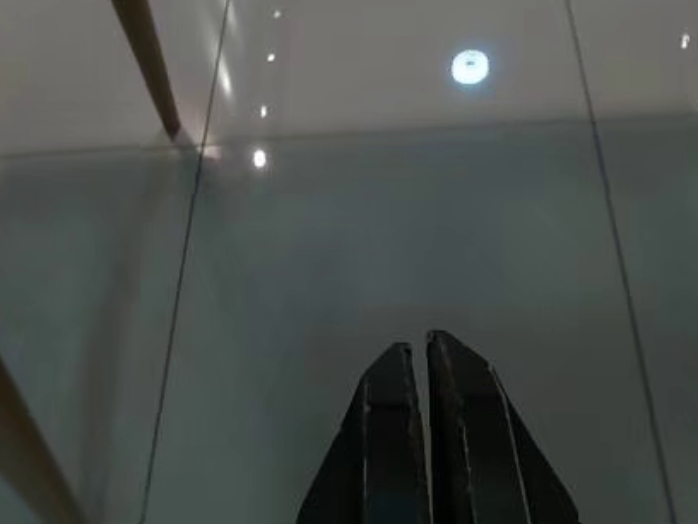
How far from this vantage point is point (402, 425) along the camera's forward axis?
8.3cm

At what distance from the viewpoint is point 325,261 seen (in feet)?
3.04

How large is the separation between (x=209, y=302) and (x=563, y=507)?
86.0 cm

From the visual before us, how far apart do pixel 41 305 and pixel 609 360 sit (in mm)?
726

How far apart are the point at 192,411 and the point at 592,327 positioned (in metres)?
0.49

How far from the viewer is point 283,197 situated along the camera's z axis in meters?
0.99

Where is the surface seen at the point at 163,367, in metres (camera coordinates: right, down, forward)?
(-0.230, 0.132, 0.869)

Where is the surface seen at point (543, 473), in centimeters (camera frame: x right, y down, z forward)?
(2.3, 2.5, 8.1)

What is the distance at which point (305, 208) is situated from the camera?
3.211 feet

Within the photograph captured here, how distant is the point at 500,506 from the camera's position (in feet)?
0.24

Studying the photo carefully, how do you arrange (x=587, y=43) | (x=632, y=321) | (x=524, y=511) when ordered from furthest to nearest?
1. (x=587, y=43)
2. (x=632, y=321)
3. (x=524, y=511)

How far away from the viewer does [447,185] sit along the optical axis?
971mm

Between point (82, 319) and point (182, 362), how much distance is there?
153 millimetres

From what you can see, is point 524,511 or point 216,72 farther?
point 216,72

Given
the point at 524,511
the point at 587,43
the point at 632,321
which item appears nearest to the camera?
the point at 524,511

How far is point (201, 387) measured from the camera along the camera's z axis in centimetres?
85.0

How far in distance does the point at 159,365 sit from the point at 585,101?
2.321 ft

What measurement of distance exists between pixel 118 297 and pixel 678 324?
71.2 centimetres

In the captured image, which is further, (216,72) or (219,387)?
(216,72)

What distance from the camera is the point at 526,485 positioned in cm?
7.7

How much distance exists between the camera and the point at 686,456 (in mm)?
760

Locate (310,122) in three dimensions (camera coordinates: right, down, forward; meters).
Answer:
(-0.058, -0.210, 1.061)
